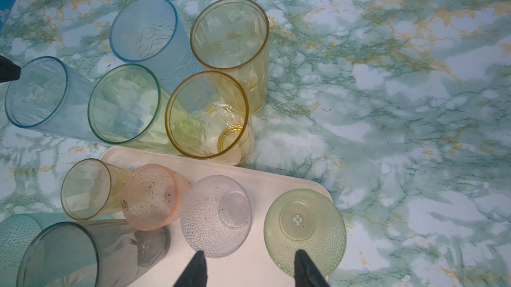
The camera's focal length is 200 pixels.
Would 16 inches of travel straight ahead put the fingertips further forward than the tall amber tumbler seen at 230,32? True or false?
true

Is the tall amber tumbler seen at 230,32 located left or right of the gripper in the camera view?
left

